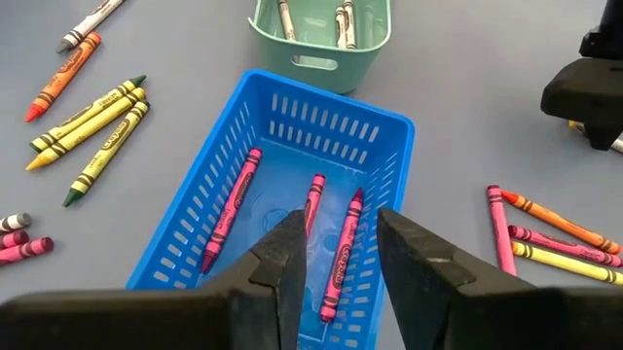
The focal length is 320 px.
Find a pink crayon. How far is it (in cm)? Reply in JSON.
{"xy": [249, 166], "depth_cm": 22.1}
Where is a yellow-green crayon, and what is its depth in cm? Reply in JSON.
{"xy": [98, 122], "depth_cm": 22.6}
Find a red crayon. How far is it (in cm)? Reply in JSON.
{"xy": [40, 247], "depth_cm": 18.5}
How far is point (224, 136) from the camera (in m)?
0.185
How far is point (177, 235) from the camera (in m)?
0.163
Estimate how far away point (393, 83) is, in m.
0.287
